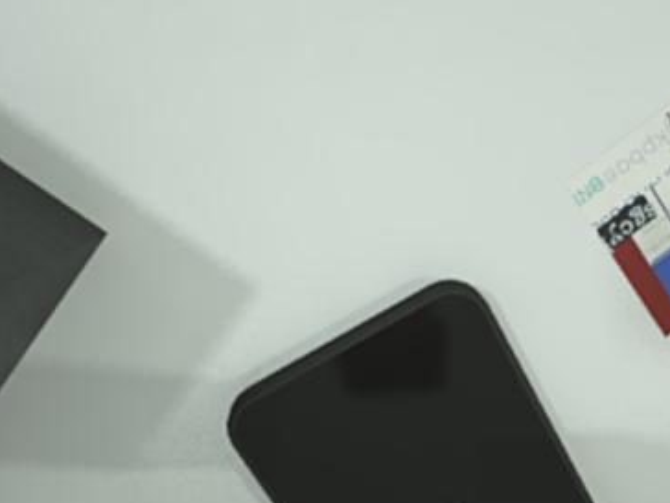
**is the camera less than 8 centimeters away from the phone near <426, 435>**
nope

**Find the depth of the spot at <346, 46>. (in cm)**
Somewhere near 16.2 centimeters.

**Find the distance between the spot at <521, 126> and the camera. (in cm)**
The spot at <521, 126> sits about 16.6 centimeters away.

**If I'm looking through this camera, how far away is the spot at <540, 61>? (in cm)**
Around 16.3 centimeters.

